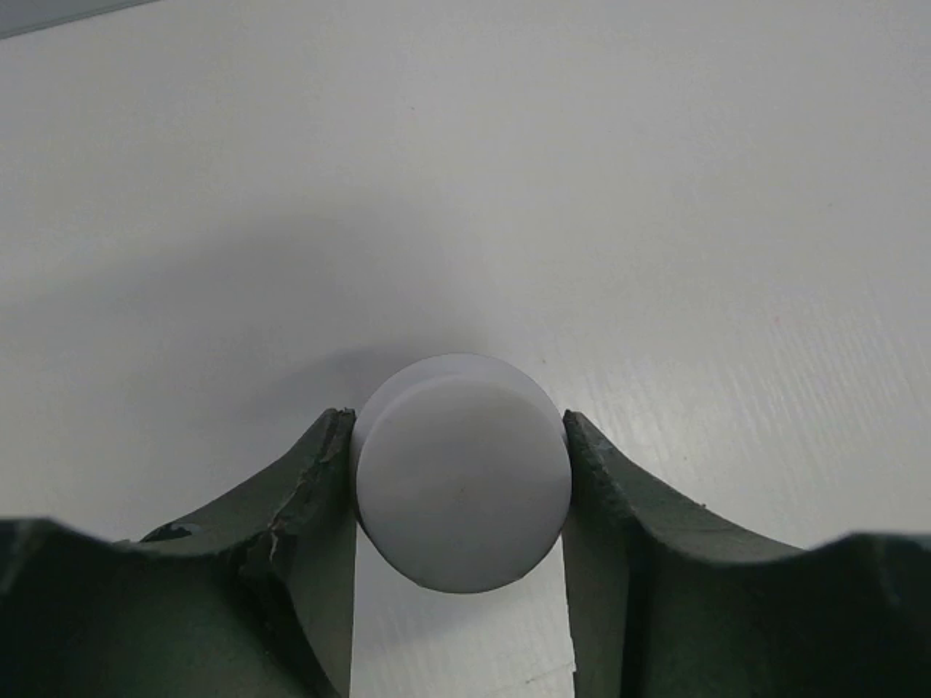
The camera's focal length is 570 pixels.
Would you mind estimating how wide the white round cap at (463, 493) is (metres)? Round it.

Something like 0.04 metres.

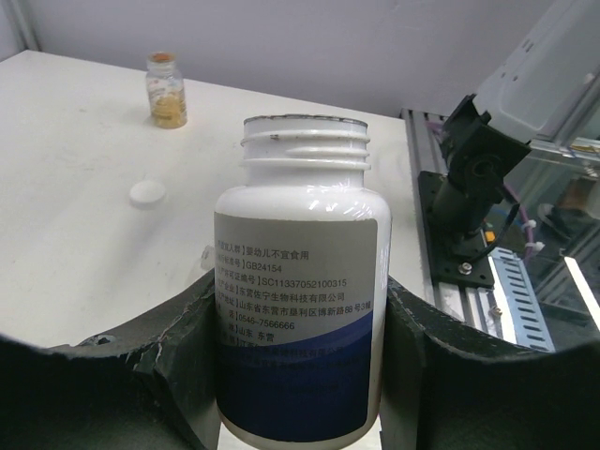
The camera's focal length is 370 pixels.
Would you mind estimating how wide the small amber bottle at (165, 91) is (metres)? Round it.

Something like 0.05 metres.

